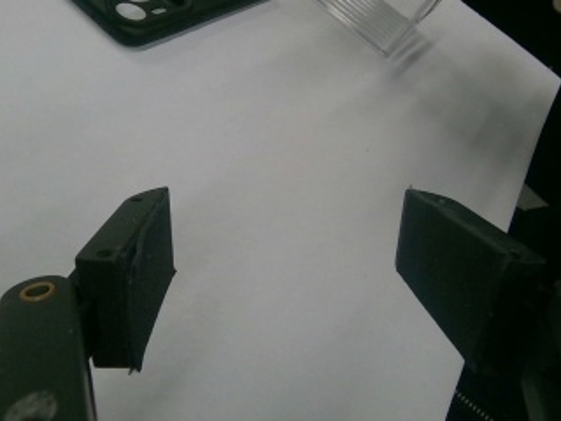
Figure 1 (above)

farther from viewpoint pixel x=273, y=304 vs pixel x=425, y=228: pixel x=273, y=304
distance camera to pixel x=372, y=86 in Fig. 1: 31.5 cm
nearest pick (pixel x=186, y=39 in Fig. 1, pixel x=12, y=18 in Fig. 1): pixel x=12, y=18 in Fig. 1
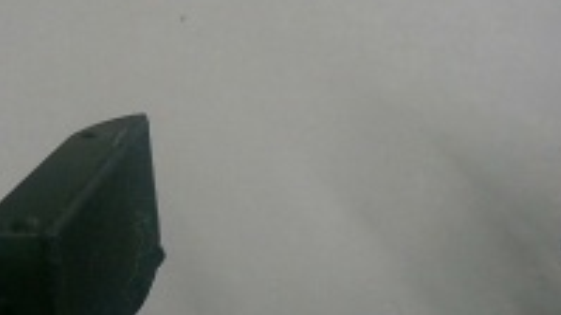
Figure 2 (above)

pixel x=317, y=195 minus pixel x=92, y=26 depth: -5.3 cm
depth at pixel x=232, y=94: 17.2 cm
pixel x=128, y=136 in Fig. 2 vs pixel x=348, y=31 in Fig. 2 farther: pixel x=348, y=31 in Fig. 2
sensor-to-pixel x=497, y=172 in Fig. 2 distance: 13.5 cm
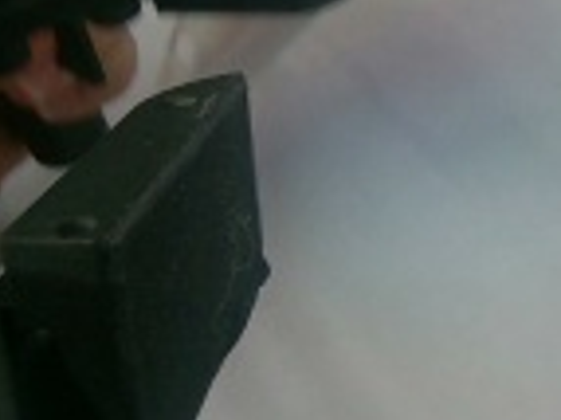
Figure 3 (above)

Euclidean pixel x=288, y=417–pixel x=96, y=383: 17.8 cm
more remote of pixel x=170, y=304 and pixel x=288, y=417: pixel x=288, y=417
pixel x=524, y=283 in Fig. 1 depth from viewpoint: 7.7 cm
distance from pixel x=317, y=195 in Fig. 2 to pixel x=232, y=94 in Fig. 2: 4.1 cm
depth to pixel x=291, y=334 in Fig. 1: 17.9 cm
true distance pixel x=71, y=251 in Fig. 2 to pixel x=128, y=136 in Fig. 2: 2.5 cm
